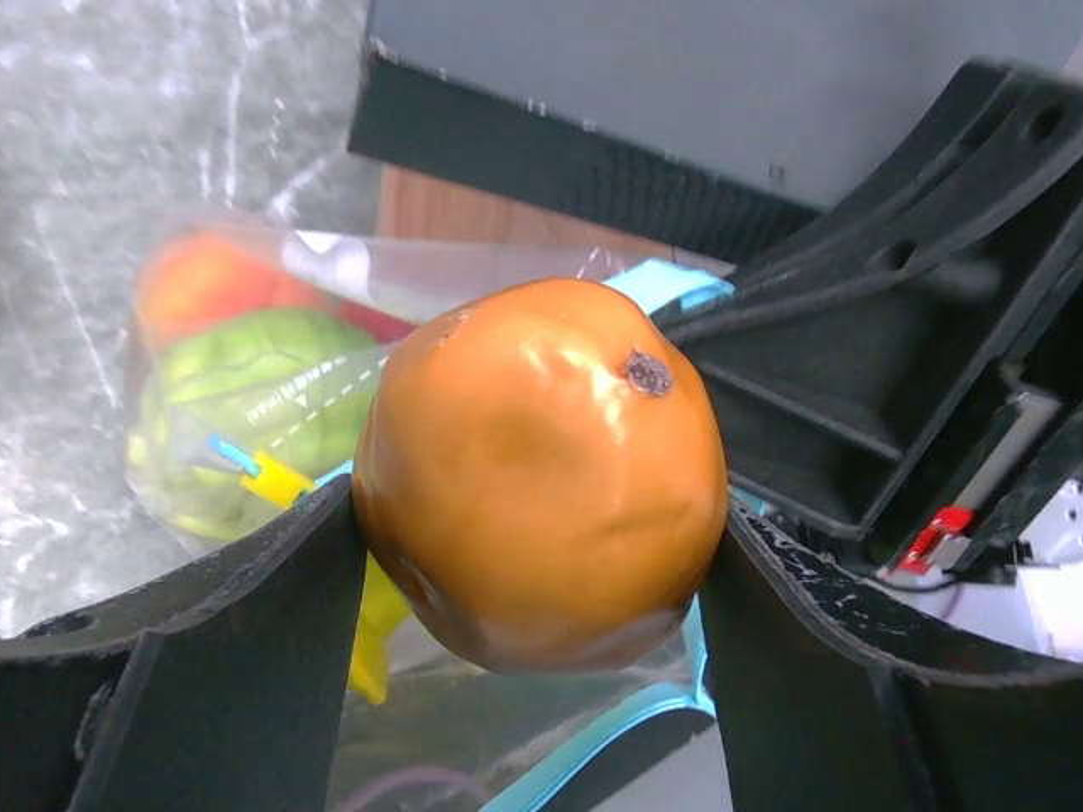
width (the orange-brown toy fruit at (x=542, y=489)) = 0.060 m.
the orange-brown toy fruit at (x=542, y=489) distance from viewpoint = 0.098 m.
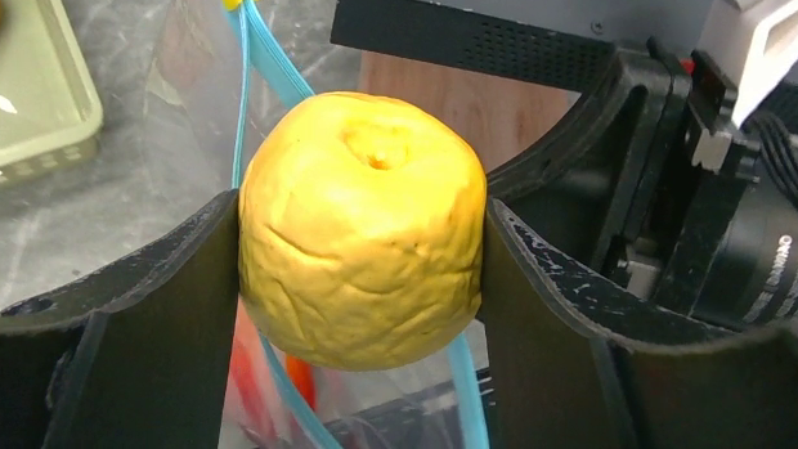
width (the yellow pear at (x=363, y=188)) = 0.054 m.
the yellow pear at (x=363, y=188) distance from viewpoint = 0.118 m.
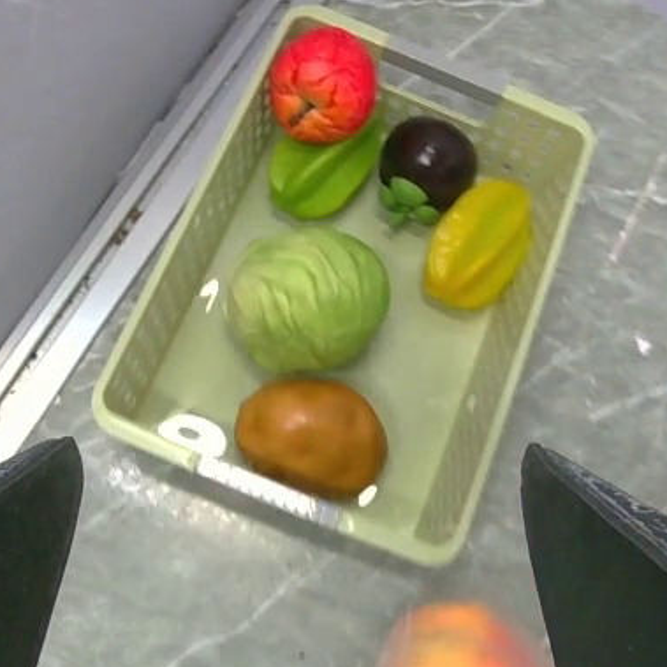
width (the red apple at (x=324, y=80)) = 0.068 m.
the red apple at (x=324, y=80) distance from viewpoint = 0.444 m.
